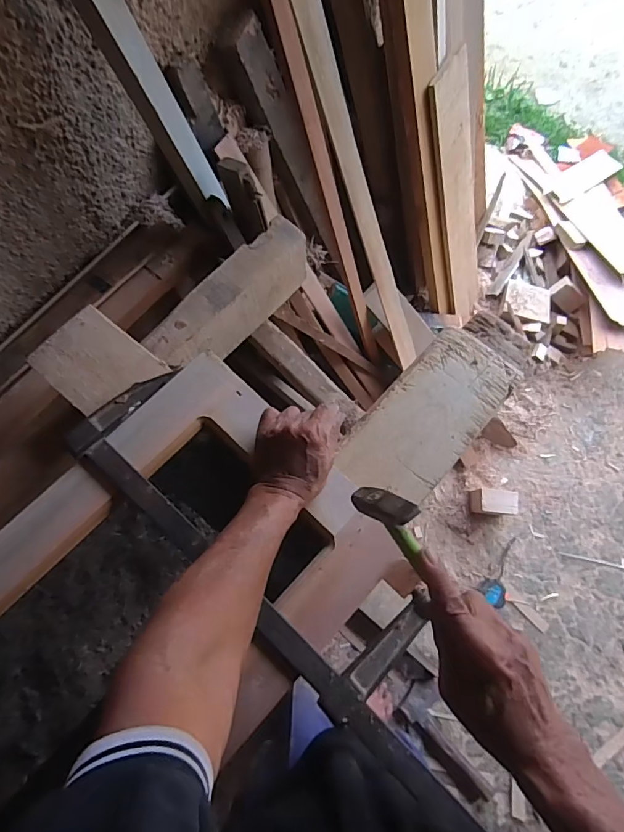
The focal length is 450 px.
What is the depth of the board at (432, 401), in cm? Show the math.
Opposite edges: (503, 324), (360, 486)
Real size ≈ 31.3 cm
Size in pixels = sqrt((503 - 360)^2 + (486 - 324)^2) = 216 px
Depth = focal length * real size / size in pixels = 450 * 31.3 / 216 = 65.2 cm
